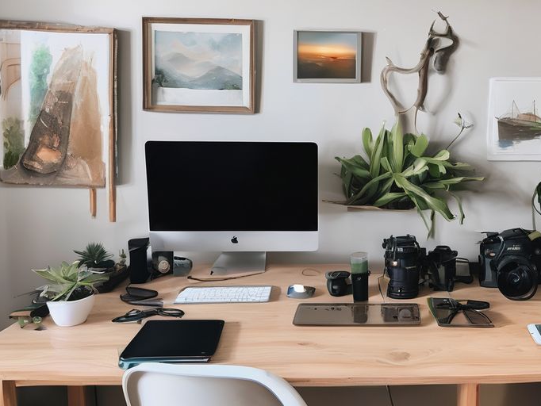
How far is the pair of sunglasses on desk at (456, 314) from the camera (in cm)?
136.6
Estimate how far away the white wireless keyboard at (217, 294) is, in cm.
148.2
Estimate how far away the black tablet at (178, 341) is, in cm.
114.5
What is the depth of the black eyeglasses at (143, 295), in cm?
147.2
